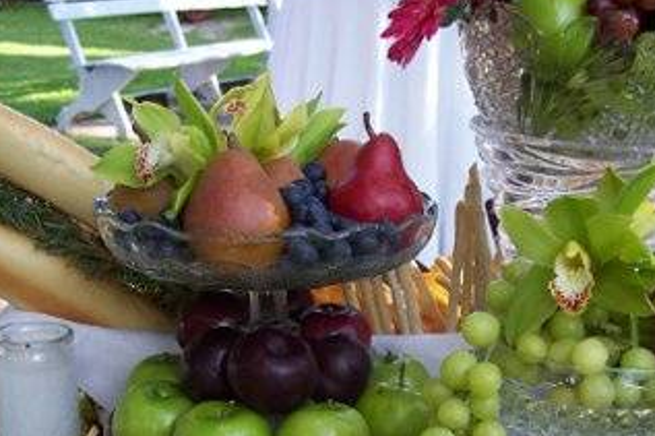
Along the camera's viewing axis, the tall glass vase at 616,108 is 179cm out.
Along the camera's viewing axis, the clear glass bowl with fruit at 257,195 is 170cm out.
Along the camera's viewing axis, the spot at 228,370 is 175cm out.
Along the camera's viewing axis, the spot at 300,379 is 173cm out.
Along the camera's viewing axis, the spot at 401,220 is 174cm out.
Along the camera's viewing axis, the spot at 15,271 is 188cm out.
